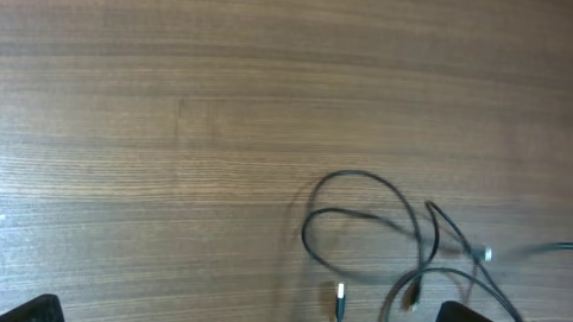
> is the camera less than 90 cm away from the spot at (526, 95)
yes
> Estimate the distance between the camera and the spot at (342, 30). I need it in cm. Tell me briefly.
Estimated at 45.0 cm.
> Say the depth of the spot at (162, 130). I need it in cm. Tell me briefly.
36.0 cm.
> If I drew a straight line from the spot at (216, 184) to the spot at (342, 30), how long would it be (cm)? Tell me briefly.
23.2 cm or so.
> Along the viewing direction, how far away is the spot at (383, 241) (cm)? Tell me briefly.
Looks like 39.0 cm.
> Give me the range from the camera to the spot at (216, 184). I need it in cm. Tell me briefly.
36.0 cm, roughly.
